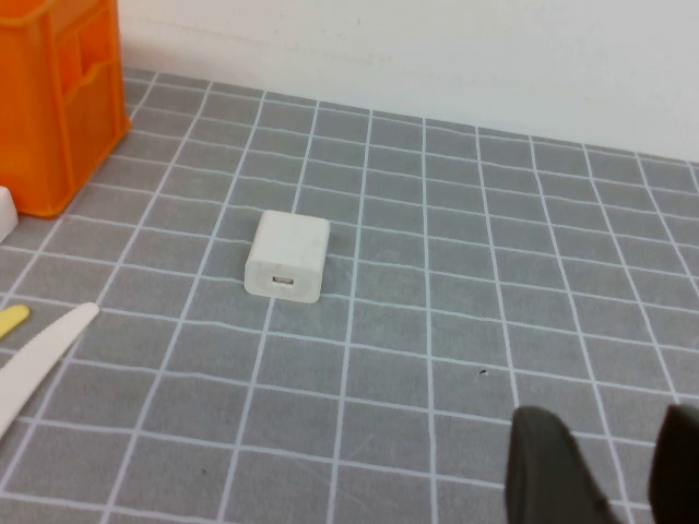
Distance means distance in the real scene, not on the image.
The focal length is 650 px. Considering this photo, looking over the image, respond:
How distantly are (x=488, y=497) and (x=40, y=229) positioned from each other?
0.313 m

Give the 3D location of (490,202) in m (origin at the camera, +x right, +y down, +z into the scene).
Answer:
(0.116, -0.052, 0.507)

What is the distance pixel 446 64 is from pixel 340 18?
3.84 inches

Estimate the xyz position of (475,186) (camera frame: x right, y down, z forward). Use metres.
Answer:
(0.107, -0.066, 0.521)

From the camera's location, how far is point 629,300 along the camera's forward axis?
1.453ft

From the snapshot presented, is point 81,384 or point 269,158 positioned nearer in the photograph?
point 81,384

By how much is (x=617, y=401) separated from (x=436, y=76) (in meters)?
0.317

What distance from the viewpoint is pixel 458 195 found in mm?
509

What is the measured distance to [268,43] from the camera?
0.567 m

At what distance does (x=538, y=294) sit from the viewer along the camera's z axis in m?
0.436

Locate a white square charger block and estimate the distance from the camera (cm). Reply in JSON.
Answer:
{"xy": [287, 257], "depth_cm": 39.0}

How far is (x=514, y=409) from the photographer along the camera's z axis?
0.354 m

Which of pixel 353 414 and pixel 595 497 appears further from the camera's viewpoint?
pixel 353 414

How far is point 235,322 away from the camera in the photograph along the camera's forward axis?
384mm

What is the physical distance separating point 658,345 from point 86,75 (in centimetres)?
40.0

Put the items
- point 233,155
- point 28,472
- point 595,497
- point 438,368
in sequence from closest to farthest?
point 595,497
point 28,472
point 438,368
point 233,155

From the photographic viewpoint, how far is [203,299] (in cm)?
39.5

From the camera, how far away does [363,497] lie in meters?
0.315
